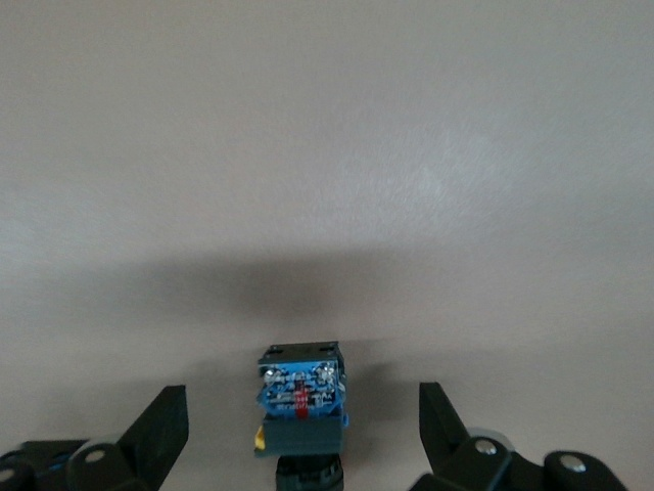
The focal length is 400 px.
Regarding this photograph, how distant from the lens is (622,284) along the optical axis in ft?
0.589

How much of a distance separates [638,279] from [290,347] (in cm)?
16.2

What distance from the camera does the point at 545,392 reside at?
183 mm

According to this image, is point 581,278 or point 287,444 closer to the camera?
point 287,444

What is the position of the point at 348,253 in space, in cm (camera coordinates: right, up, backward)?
(0.9, -0.3, -18.4)

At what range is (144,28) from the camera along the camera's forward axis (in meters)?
0.183

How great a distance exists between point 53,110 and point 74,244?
0.064 metres

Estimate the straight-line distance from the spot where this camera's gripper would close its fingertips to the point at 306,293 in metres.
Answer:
0.044

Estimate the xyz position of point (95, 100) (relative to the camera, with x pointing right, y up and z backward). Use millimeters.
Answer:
(-111, 69, -185)

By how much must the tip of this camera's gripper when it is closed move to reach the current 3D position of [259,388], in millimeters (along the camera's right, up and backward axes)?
(-23, -8, -25)

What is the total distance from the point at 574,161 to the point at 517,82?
4.4cm

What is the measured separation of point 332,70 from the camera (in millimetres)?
180

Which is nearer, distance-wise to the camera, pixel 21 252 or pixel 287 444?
pixel 287 444

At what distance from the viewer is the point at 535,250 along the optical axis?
0.181 m

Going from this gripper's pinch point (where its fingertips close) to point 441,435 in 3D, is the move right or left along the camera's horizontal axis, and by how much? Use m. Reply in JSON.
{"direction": "right", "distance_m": 0.044}

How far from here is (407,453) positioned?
0.187 m

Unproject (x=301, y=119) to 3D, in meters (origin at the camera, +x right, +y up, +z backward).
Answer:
(-0.013, 0.059, -0.182)

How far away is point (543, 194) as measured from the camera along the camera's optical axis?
179mm

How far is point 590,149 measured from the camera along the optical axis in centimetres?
17.8

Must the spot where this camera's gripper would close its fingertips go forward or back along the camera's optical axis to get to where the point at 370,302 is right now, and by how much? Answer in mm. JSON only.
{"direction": "forward", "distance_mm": 21}

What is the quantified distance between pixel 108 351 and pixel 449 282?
0.166 m

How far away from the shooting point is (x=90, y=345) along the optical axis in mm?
191

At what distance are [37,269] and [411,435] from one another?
19.7 centimetres

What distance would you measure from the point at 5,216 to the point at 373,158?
17.9 cm
